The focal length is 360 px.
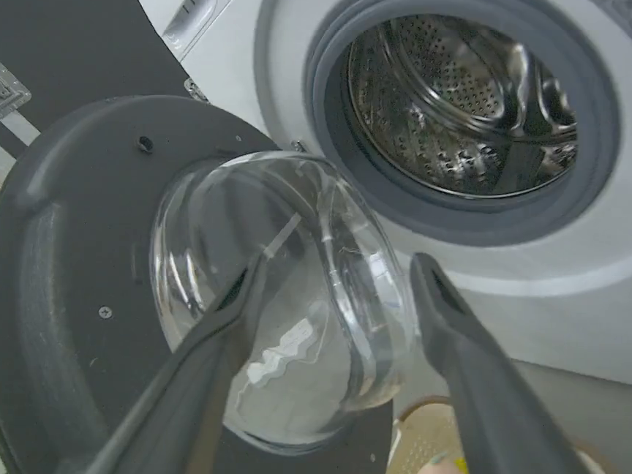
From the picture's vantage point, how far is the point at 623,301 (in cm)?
39.3

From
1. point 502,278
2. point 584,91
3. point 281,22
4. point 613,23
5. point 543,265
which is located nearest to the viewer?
point 613,23

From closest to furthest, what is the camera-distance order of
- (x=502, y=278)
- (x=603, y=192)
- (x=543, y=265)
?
1. (x=603, y=192)
2. (x=543, y=265)
3. (x=502, y=278)

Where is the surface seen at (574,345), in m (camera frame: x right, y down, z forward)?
(0.382, 0.161, 0.509)

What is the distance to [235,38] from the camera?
427mm

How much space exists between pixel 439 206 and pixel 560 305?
20.7cm

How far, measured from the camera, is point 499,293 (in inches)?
20.34

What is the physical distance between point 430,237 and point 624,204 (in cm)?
24.0

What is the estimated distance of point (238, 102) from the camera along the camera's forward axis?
1.681 ft

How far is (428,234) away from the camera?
0.528 m

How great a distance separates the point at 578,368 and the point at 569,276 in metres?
0.235

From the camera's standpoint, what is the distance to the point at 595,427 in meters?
0.499

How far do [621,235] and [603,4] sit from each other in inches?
8.87

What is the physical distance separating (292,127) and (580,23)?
348 millimetres

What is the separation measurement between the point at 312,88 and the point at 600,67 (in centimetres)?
28.9

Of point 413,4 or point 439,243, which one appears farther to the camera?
point 439,243

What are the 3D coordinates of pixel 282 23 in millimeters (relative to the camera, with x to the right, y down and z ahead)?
(-36, -231, 391)

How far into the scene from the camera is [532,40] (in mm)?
268

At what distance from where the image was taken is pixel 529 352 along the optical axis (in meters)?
0.595

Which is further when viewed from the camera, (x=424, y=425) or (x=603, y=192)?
(x=424, y=425)

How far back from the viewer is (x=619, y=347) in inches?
17.96

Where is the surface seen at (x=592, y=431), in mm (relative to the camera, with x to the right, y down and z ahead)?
(408, 288, 498)

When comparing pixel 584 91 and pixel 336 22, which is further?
pixel 336 22
